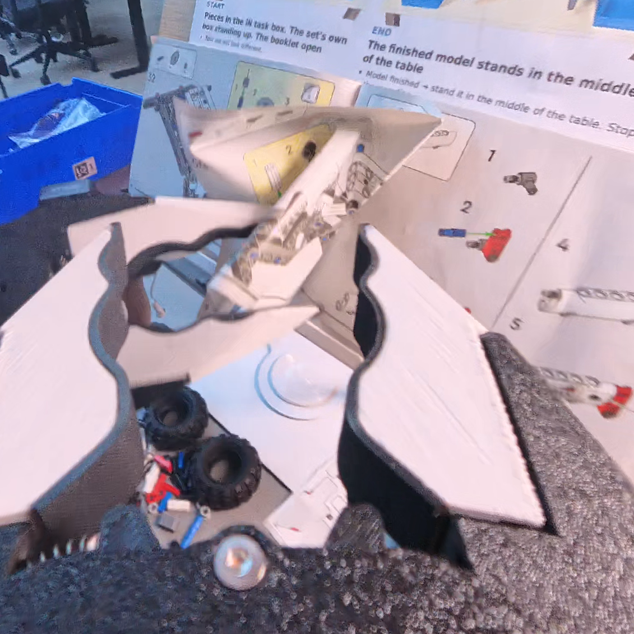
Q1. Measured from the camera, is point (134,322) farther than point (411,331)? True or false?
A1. True

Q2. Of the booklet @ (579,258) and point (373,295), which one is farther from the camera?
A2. The booklet @ (579,258)

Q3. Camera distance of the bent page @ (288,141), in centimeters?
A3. 19.6 cm

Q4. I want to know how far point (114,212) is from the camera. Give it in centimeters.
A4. 18.3 cm

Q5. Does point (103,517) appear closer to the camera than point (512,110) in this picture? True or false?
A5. True

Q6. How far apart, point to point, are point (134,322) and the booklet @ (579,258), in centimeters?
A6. 18.8 cm

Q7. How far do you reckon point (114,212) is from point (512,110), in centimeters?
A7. 17.9 cm

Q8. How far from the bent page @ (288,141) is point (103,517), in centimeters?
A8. 17.0 cm

